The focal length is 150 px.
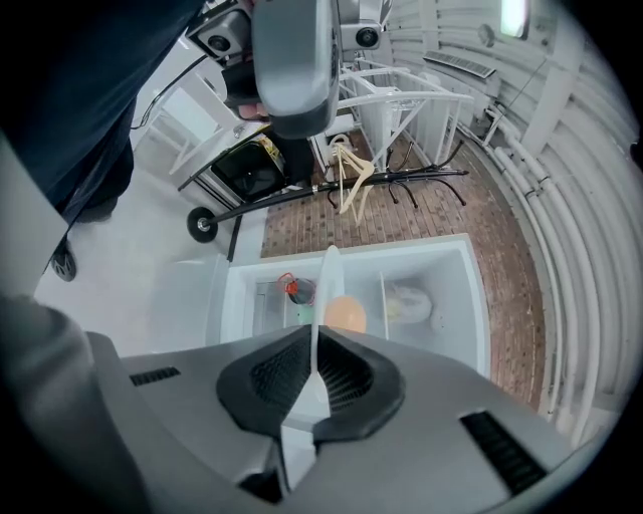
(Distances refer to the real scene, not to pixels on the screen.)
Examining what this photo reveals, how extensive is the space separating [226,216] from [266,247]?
1.400 feet

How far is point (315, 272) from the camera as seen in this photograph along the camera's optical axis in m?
0.538

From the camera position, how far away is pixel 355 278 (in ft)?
2.110

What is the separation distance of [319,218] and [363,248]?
0.853m

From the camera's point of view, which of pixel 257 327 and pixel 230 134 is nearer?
pixel 257 327

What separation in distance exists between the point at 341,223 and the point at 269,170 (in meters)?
0.669

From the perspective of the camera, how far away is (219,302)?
478mm

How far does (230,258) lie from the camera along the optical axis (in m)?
1.296

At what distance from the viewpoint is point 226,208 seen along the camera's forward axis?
4.226 feet

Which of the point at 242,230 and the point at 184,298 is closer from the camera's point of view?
the point at 184,298

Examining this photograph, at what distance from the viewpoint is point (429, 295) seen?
532 millimetres

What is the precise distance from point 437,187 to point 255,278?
145.0 centimetres

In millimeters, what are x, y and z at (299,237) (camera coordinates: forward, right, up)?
(1215, -175, 134)

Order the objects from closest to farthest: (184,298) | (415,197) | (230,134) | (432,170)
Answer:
(184,298), (432,170), (230,134), (415,197)

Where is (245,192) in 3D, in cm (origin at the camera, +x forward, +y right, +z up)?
(114.2, -63.3, 51.7)

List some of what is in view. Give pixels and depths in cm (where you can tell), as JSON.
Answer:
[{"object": "plate", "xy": [325, 292]}, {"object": "egg", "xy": [346, 313], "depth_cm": 13.8}]

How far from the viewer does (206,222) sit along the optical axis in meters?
1.043

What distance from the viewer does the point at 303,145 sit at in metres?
0.906
